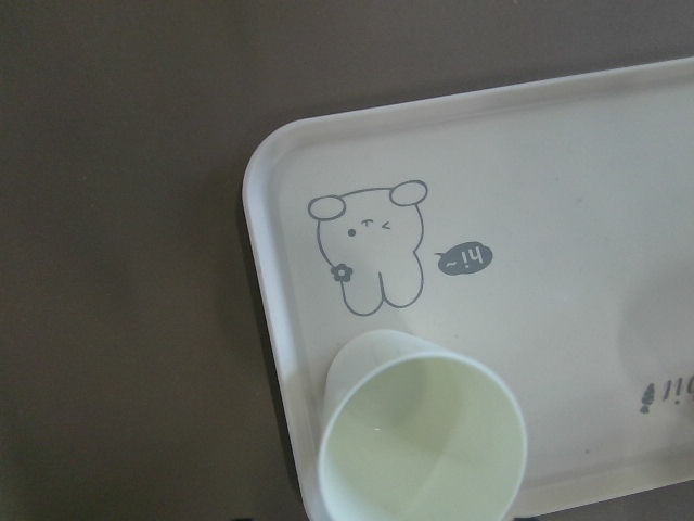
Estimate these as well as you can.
Question: how far away is the spot at (29, 125) from the camera in this shot
(in m)
Answer: 0.233

Question: how far away is the spot at (272, 20) from the camera in this shot
(in m)
Answer: 0.237

Question: how far away is the spot at (466, 246) from the camera in this shot
(in m)
Answer: 0.257

Question: how far away is the spot at (498, 323) from the camera in this shot
(in m)
Answer: 0.264

